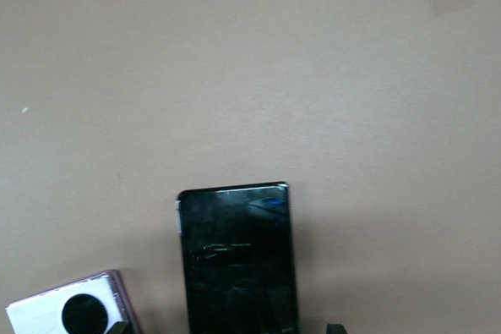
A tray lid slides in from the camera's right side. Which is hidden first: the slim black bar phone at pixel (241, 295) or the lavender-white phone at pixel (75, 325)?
the slim black bar phone
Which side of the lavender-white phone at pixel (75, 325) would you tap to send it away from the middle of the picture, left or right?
right
